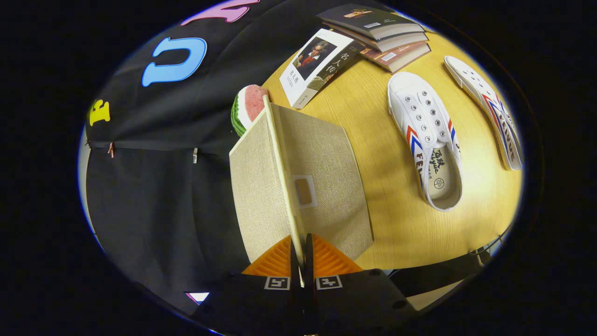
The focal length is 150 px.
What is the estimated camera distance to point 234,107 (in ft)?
1.517

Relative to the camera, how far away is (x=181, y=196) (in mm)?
740

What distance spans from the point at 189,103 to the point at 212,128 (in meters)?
0.300

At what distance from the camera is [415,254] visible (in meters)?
0.192

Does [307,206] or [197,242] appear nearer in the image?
[307,206]

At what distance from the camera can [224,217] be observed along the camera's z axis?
88.3cm

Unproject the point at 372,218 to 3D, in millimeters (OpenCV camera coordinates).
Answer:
(139, 100, 275)

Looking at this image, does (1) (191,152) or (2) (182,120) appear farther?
(1) (191,152)

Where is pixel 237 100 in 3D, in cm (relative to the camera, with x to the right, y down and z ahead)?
(-23.1, -30.0, 45.1)

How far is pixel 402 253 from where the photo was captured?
0.704 ft

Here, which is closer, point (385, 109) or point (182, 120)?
point (385, 109)

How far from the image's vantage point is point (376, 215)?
26.7 cm

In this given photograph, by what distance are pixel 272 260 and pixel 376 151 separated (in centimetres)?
26.5

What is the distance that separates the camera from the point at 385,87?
8.94 inches

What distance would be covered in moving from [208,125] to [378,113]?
974mm

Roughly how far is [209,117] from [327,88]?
78.8 centimetres

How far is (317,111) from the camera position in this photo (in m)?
0.365

